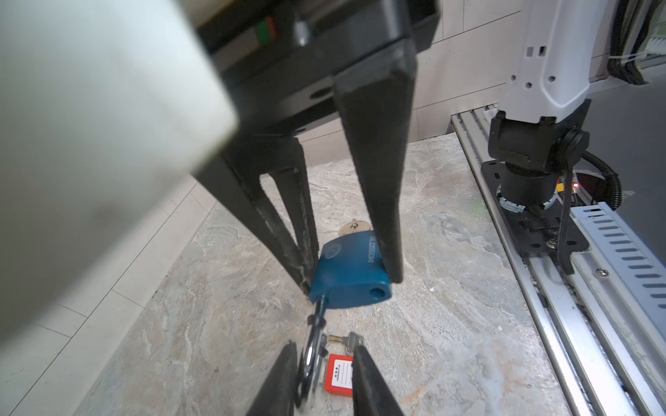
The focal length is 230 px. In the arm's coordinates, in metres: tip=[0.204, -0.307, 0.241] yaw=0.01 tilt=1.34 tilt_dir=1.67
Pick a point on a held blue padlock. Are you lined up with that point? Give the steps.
Held blue padlock: at (346, 274)
Spot straight below the gripper: (319, 355)
Gap right in the picture ≈ 0.016 m
Gap up in the picture ≈ 0.027 m
Picture right, in the arm's axes = (cos(yaw), sin(yaw)) = (cos(0.01), sin(0.01)) = (1.000, 0.010)
Picture up, in the arm's axes = (-sin(yaw), cos(yaw)) = (-0.010, 1.000)
Move = gap right × picture right + gap up × picture up = 0.016 × (1.000, 0.010) + 0.027 × (-0.010, 1.000) = (0.016, 0.027) m
Target = tip + move = (0.204, -0.307) + (0.016, 0.027) = (0.220, -0.280) m
Length of the move = √(0.016² + 0.027²) = 0.031 m
Lined up (within 0.02 m)? 0.031 ≥ 0.02, so no
